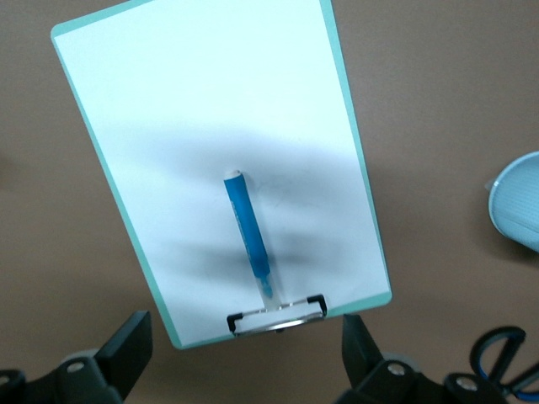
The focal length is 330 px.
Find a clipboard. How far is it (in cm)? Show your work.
Position in the image: (151, 110)
Edges: (109, 186), (358, 132)
Size in the image = sqrt((358 - 109)**2 + (186 - 132)**2) = 255 px
Physical size ~ 22.3 cm
Distance = focal length * physical size / size in the image = 330 * 22.3 / 255 = 28.9 cm
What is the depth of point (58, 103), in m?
0.28
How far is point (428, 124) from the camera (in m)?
0.27
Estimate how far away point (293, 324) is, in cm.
30.9
